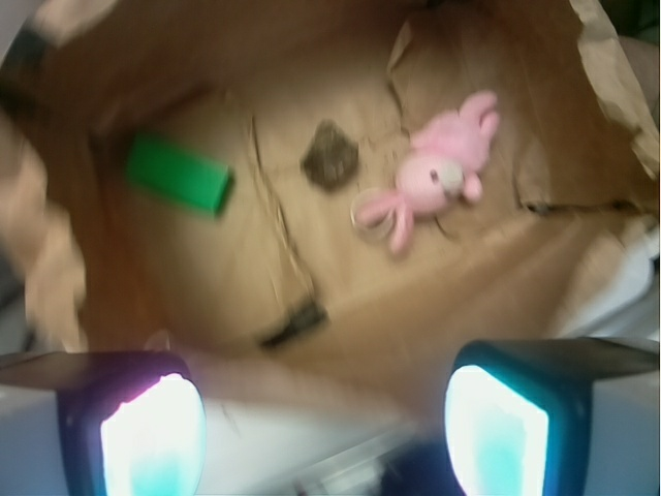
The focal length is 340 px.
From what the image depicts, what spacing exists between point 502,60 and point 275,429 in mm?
296

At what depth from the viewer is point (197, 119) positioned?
9.56 inches

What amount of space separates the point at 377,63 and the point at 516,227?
150mm

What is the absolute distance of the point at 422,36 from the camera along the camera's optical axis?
0.229 metres

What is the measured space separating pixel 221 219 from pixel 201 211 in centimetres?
1.5

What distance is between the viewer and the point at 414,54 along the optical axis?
0.231 metres

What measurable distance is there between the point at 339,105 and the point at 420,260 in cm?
12.5

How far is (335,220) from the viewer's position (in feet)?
0.792

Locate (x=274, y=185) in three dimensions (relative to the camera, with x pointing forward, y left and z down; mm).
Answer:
(240, 28, -47)

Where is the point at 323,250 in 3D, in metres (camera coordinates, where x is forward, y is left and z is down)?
(0.241, -0.007, -0.002)

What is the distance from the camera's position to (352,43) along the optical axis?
237 millimetres

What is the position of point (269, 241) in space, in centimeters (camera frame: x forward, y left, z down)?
(24.2, 3.2, -0.8)

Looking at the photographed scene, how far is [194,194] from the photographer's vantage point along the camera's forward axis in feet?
0.767

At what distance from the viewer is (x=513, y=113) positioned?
0.734 ft

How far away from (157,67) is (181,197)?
8.5 cm

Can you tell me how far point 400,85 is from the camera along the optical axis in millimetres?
235

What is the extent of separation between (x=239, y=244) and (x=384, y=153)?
4.81 inches

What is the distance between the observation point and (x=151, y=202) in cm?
24.3
